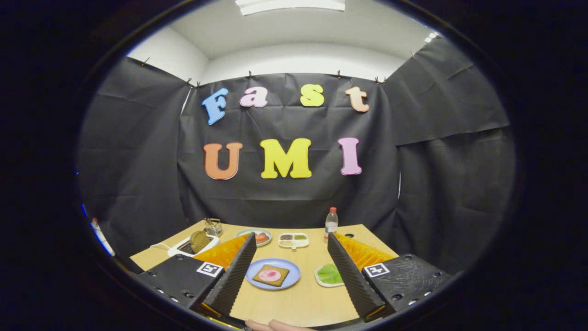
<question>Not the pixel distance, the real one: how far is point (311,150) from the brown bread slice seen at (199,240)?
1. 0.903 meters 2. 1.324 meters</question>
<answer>1</answer>
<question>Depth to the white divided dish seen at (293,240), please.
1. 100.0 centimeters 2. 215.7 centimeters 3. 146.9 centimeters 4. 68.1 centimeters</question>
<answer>4</answer>
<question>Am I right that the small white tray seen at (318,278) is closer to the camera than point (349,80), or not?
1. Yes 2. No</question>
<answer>1</answer>
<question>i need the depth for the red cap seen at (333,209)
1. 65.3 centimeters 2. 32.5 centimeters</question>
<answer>1</answer>
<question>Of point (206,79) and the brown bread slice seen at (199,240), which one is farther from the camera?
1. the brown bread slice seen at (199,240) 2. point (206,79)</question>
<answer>2</answer>
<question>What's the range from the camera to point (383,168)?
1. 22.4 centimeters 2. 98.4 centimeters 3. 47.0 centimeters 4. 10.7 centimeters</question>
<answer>2</answer>
